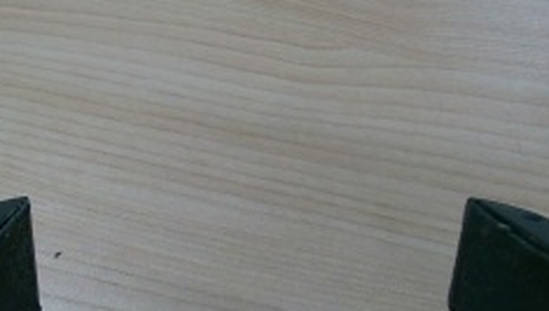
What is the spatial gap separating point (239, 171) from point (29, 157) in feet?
0.23

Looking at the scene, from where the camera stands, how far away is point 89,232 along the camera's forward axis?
0.468ft

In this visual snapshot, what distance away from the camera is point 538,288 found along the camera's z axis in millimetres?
80

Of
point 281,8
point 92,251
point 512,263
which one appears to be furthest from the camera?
point 281,8

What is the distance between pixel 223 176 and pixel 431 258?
0.06m

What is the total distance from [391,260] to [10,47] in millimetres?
159

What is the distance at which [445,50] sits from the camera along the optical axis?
0.662 ft

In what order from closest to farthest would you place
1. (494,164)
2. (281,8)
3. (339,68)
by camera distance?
1. (494,164)
2. (339,68)
3. (281,8)

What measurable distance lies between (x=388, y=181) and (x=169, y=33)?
101 millimetres

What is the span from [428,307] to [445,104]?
75 mm

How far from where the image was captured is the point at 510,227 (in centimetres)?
8.7

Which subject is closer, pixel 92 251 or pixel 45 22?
pixel 92 251

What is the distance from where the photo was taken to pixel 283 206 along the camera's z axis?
15.4cm

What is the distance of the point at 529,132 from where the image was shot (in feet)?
0.59

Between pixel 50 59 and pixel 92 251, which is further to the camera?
pixel 50 59

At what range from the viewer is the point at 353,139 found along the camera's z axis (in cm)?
17.2

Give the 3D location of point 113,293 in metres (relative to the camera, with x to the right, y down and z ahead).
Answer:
(-0.044, 0.038, 0.132)

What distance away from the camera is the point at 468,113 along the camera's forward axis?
0.18 meters

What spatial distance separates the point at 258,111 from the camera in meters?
0.18

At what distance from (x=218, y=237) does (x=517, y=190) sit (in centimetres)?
9.1

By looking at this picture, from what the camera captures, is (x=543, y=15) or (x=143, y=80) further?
(x=543, y=15)

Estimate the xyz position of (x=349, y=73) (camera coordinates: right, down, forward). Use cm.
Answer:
(2.6, -2.9, 19.1)

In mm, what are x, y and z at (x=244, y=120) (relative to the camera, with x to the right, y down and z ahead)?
(-11, -12, 174)
